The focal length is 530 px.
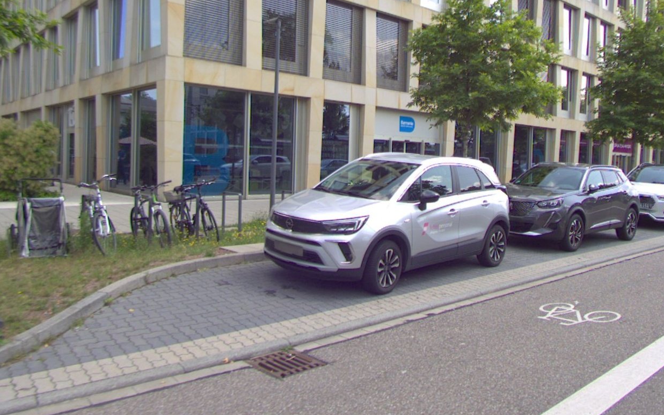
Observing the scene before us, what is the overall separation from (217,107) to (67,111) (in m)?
6.75

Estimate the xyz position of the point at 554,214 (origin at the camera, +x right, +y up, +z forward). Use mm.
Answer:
(3934, -113, 9555)

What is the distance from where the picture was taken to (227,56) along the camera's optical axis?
16.8m

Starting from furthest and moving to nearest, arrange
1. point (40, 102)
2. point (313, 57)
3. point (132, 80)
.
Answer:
point (40, 102)
point (313, 57)
point (132, 80)

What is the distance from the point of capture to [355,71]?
20.7 m

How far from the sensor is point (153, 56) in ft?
52.4

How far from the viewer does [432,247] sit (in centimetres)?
692

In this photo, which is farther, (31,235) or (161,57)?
(161,57)

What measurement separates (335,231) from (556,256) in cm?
488

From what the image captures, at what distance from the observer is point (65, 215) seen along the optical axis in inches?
319

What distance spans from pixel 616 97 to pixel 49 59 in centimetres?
2636

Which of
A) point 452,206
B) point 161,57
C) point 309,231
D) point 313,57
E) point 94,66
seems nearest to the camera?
point 309,231

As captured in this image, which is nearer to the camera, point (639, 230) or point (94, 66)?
point (639, 230)

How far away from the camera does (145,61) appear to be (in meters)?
16.2

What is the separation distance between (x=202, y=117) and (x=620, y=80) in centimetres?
1844

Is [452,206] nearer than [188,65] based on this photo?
Yes

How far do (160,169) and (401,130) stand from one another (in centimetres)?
1099

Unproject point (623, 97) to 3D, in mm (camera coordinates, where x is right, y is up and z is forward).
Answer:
(12682, 4634, 23284)

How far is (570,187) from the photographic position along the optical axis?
33.3ft

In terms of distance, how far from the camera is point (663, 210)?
13.4 meters

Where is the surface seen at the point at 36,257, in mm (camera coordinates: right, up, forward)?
(-4017, -659, 7215)

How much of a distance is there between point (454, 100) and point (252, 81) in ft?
22.0

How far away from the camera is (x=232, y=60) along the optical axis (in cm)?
1703
